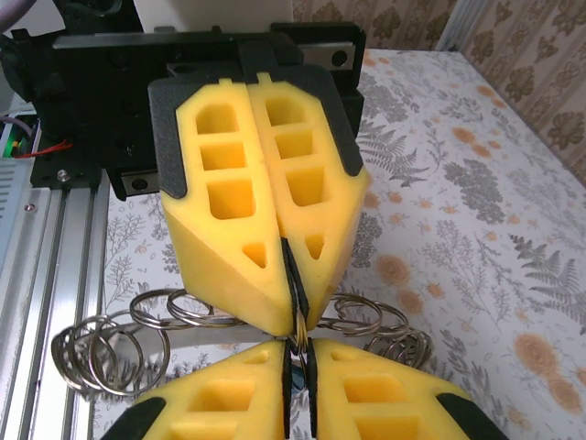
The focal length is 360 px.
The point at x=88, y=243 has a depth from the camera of 0.379 m.
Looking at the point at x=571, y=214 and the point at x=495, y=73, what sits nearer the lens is the point at x=571, y=214.
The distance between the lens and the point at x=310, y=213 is 0.083 m.
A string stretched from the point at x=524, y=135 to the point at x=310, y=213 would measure 0.703 m.
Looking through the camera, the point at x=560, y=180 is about 0.574 m away.
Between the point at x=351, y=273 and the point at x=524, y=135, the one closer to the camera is the point at x=351, y=273.
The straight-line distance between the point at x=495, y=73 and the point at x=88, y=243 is 0.833 m.
